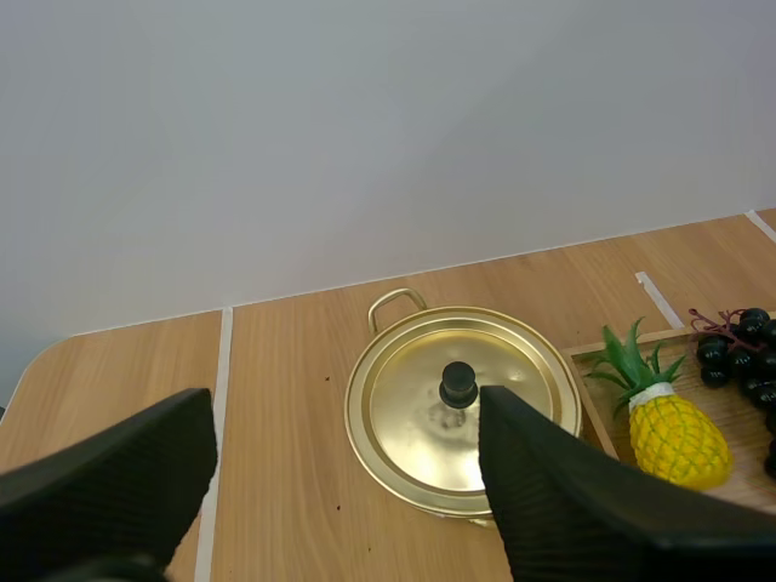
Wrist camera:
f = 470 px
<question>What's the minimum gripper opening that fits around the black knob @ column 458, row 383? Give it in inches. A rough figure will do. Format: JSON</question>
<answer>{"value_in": 1}</answer>
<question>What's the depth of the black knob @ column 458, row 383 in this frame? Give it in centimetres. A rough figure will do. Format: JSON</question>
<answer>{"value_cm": 32}</answer>
